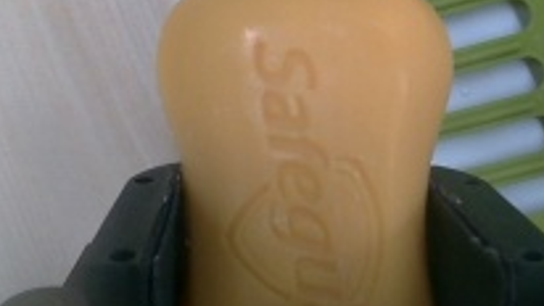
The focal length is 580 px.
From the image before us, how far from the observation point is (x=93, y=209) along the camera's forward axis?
179 millimetres

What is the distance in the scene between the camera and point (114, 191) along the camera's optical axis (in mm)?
179

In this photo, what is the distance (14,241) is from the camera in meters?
0.179

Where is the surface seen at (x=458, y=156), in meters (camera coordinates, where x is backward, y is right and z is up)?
(-0.171, 0.054, -0.001)

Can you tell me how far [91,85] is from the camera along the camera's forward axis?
178 millimetres

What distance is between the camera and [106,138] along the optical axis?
17.8cm

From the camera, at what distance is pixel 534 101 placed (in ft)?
0.553

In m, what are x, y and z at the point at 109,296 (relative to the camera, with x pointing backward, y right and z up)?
(-0.068, -0.020, -0.017)

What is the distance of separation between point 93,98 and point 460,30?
0.113 meters

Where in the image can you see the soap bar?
[307, 185]

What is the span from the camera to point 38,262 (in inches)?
7.07

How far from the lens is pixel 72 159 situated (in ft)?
0.586
